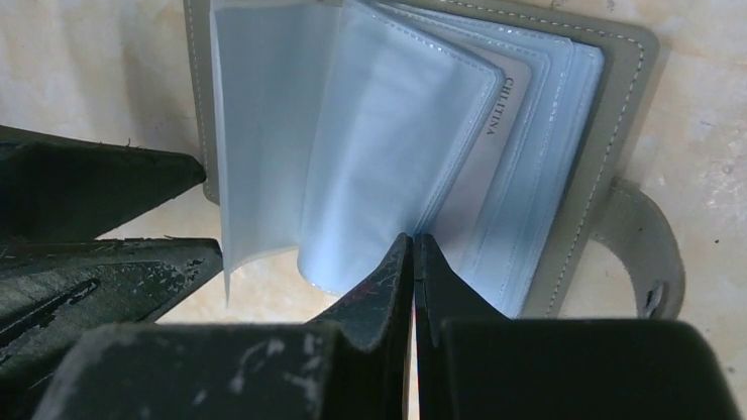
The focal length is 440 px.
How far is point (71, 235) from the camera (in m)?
0.178
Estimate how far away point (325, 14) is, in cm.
13.9
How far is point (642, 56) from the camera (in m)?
0.116
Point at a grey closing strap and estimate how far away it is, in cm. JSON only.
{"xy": [631, 230], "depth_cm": 12.9}
